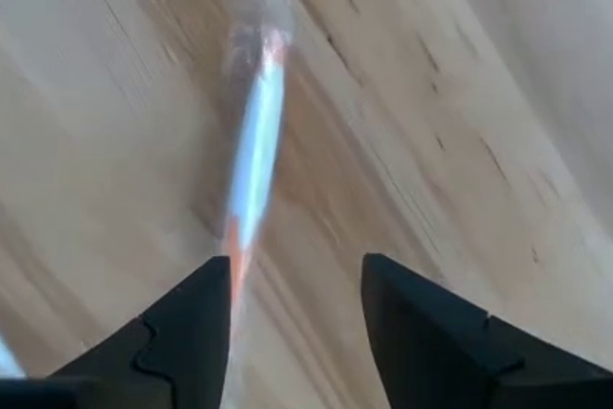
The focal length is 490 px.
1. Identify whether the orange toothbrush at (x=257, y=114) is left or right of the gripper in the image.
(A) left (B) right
A
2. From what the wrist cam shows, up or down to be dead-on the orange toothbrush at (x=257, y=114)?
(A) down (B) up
B
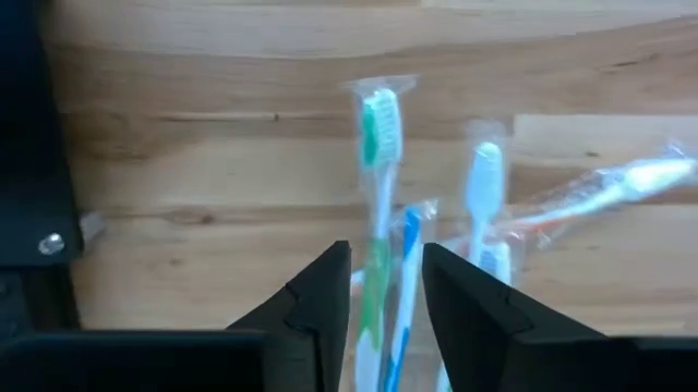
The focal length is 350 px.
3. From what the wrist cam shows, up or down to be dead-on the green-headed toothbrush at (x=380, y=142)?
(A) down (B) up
B
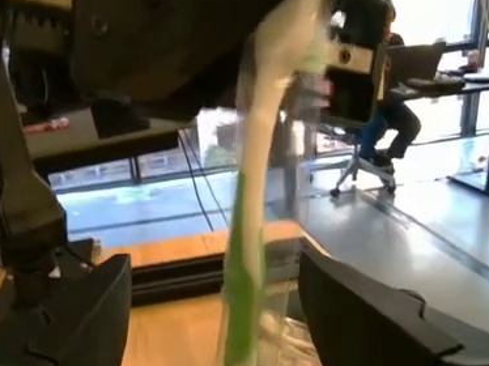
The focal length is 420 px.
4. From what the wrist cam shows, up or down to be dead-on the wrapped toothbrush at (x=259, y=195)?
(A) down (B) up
B
